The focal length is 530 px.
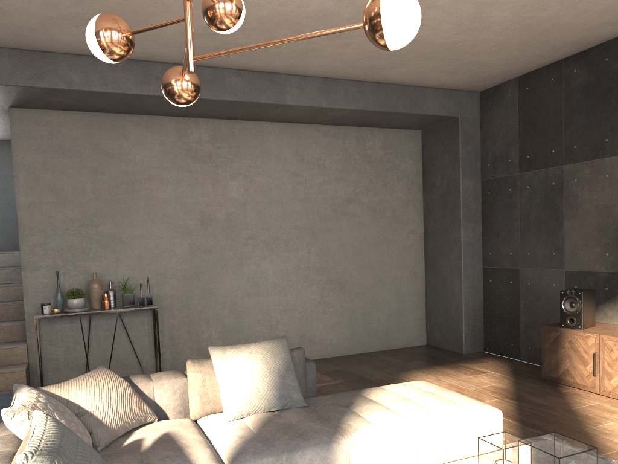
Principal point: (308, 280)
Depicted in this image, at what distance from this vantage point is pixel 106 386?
2.97 metres

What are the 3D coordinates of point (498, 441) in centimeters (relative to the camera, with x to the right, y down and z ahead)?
(82, 69, 230)

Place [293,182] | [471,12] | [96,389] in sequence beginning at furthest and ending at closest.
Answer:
[293,182]
[471,12]
[96,389]

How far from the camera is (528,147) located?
5.58 metres

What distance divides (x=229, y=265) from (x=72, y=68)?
240 centimetres

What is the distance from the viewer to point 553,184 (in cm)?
531

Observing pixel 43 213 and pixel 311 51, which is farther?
pixel 43 213

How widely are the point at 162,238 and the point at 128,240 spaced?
34cm

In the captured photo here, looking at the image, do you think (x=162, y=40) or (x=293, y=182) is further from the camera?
(x=293, y=182)

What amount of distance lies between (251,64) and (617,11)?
9.89 ft

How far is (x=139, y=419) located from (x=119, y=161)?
3.24 m

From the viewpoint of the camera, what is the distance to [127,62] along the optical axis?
467 cm

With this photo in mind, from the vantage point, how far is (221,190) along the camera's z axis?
19.0ft

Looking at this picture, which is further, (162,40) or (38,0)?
(162,40)

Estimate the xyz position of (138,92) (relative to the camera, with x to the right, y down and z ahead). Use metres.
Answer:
(-1.51, -1.66, 4.72)

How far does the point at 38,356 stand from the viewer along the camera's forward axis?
4895 millimetres

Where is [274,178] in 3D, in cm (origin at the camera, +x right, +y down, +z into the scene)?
(-39, -116, 604)

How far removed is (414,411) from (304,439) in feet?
2.40

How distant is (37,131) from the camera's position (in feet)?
16.7

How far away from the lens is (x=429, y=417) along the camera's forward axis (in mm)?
3101

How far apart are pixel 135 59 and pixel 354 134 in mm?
2696

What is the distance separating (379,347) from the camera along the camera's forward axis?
6.69m

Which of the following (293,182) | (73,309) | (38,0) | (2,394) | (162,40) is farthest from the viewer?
(293,182)
